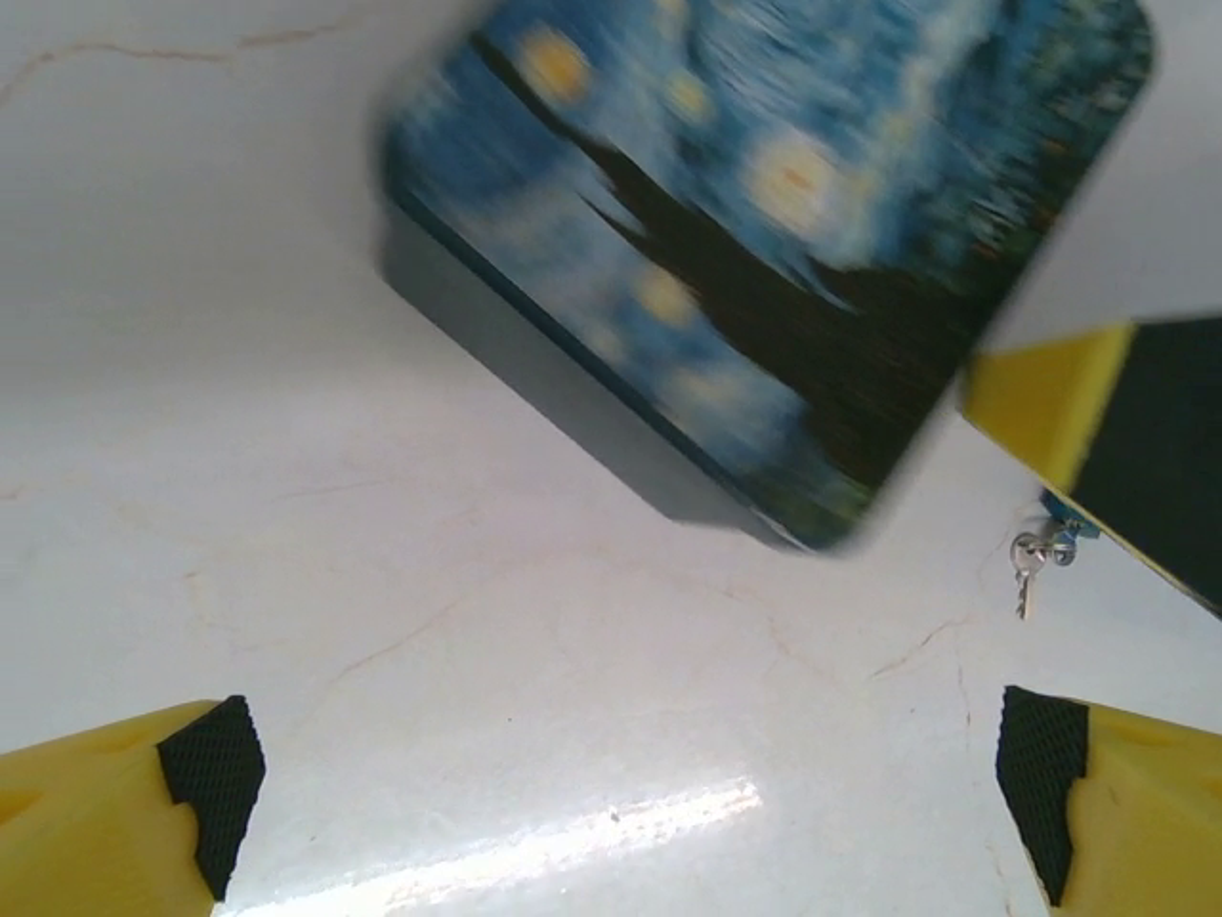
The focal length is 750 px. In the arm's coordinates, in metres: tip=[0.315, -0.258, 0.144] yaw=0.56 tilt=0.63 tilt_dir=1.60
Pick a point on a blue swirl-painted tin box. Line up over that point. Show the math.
Blue swirl-painted tin box: pixel (764, 249)
Spot straight below the gripper: (475, 607)
Error right in the picture ≈ 0.047 m
Error up in the picture ≈ 0.081 m
Picture right, in the arm's axes = (cos(yaw), sin(yaw)) = (cos(0.56), sin(0.56)) = (0.847, 0.531)
Picture up, in the arm's axes = (-sin(yaw), cos(yaw)) = (-0.531, 0.847)
Move = error right × picture right + error up × picture up = 0.047 × (0.847, 0.531) + 0.081 × (-0.531, 0.847) = (-0.003, 0.094) m
Target = tip + move = (0.315, -0.258) + (-0.003, 0.094) = (0.312, -0.164) m
Length of the move = √((-0.003)² + 0.094²) = 0.094 m
Lined up already (within 0.02 m)? 0.094 ≥ 0.02, so no
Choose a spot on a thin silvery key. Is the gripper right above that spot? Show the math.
Thin silvery key: pixel (1026, 570)
Spot straight below the gripper: (475, 607)
Error right in the picture ≈ 0.200 m
Error up in the picture ≈ 0.003 m
Picture right, in the arm's axes = (cos(yaw), sin(yaw)) = (cos(0.56), sin(0.56)) = (0.847, 0.531)
Picture up, in the arm's axes = (-sin(yaw), cos(yaw)) = (-0.531, 0.847)
Move = error right × picture right + error up × picture up = 0.200 × (0.847, 0.531) + 0.003 × (-0.531, 0.847) = (0.168, 0.109) m
Target = tip + move = (0.315, -0.258) + (0.168, 0.109) = (0.483, -0.149) m
Length of the move = √(0.168² + 0.109²) = 0.200 m
Lined up (within 0.02 m)? 0.200 ≥ 0.02, so no
